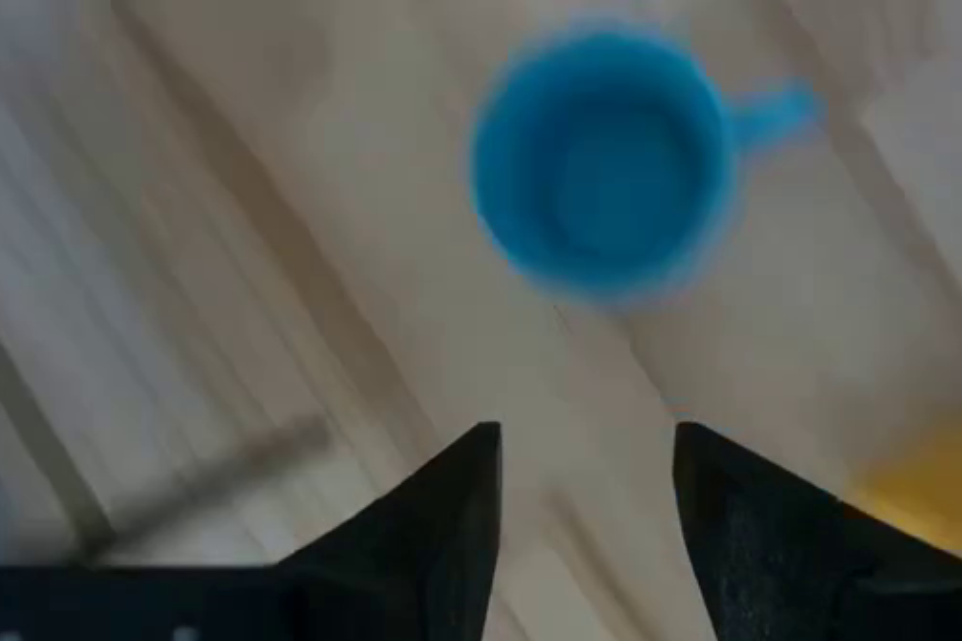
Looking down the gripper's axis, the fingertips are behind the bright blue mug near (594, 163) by 0.203 metres.
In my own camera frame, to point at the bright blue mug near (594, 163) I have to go up.
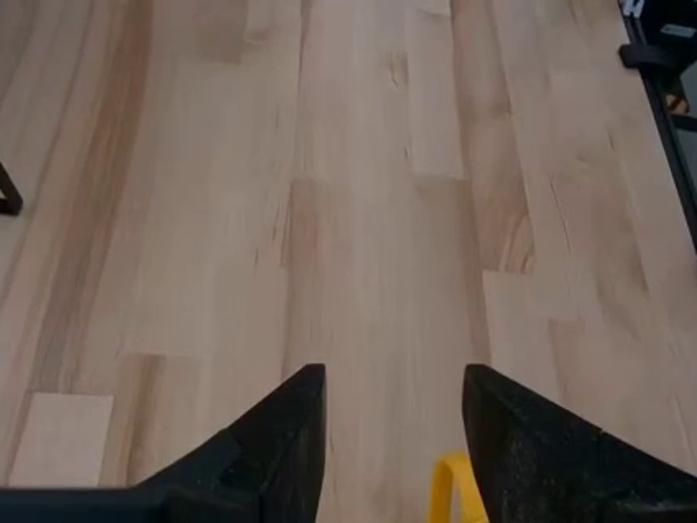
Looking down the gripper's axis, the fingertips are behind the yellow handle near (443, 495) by 0.117 metres.
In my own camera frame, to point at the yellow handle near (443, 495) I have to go down.
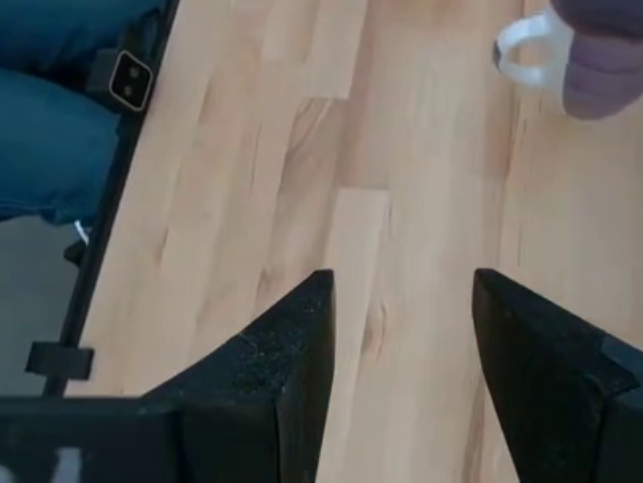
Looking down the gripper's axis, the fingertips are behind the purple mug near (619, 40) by 0.202 metres.
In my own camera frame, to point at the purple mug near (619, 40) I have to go up.
